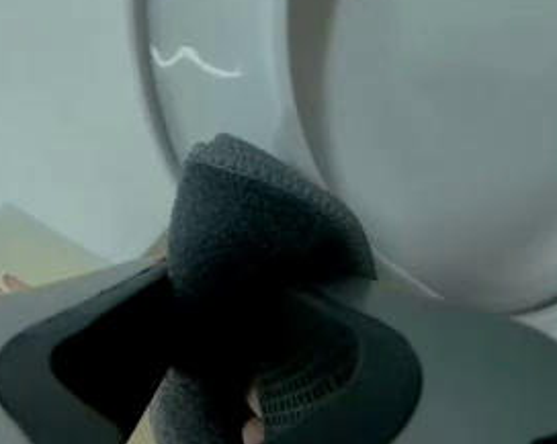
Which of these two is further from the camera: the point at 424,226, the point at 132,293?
My answer is the point at 424,226.

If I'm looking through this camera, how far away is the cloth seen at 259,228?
About 9.5 centimetres.

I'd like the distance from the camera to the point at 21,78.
I'd say 20.4 centimetres.

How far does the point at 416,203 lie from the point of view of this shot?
About 14.1 centimetres from the camera.

